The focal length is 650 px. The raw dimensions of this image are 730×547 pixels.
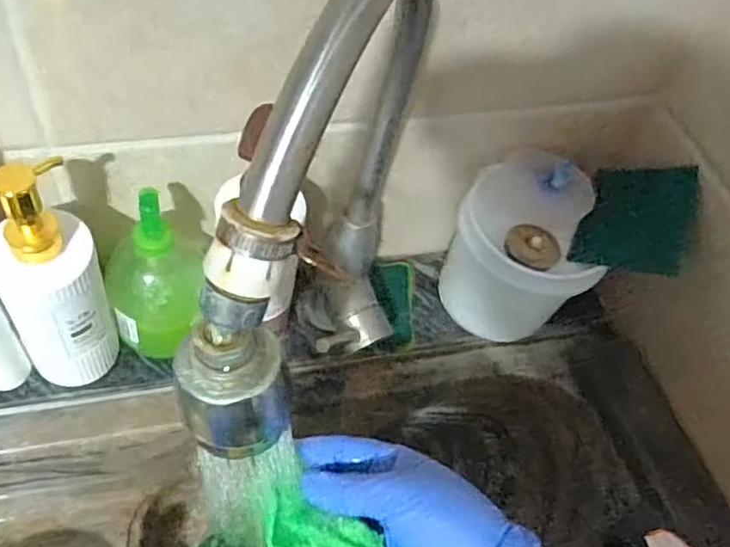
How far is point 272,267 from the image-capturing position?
229mm

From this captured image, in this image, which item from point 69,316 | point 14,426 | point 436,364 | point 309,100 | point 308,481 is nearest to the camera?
point 309,100

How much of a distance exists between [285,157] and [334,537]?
7.77 inches

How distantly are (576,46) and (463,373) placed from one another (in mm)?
288

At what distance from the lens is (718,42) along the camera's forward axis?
53.6 cm

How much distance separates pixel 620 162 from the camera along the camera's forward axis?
623mm

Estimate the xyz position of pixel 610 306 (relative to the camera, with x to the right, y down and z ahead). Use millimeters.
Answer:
(233, 33, 657)

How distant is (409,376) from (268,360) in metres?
0.36

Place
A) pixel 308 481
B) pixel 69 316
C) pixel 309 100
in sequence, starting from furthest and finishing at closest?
pixel 69 316
pixel 308 481
pixel 309 100

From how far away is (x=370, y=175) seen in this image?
1.531 feet

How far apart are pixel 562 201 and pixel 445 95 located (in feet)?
0.45

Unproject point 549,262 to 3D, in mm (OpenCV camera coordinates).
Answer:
(144, -7, 539)

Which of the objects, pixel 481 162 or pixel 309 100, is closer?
pixel 309 100

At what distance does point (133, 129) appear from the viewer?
0.46 meters

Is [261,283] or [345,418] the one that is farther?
[345,418]

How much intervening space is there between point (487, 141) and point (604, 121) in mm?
99

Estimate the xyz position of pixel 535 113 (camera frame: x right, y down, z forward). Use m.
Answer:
(0.145, -0.137, 0.596)

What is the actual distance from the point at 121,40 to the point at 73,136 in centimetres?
8.7

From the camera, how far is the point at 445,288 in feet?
2.10

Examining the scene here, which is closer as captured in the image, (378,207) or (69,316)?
(69,316)

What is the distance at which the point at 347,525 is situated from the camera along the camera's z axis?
320 mm

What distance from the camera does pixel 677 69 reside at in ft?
1.85

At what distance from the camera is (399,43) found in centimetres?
37.2
